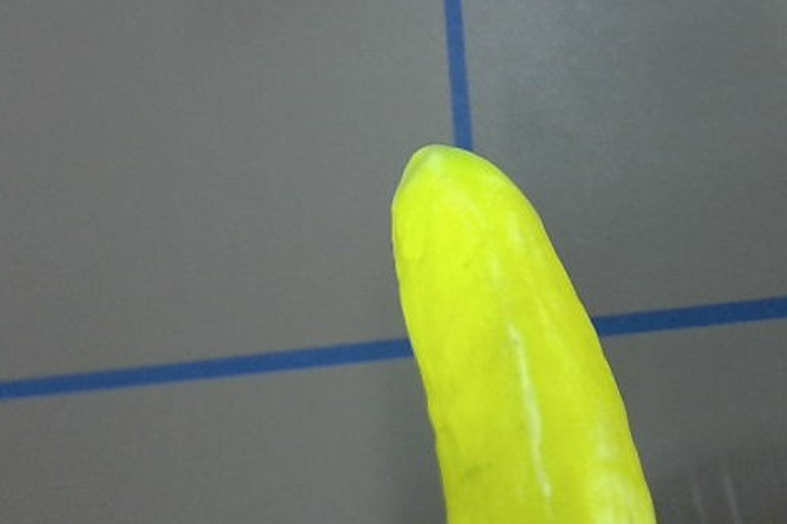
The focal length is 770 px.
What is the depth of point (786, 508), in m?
0.350
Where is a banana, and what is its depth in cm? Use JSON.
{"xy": [544, 486], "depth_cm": 12.3}
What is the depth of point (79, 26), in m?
0.491
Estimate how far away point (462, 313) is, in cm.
14.4
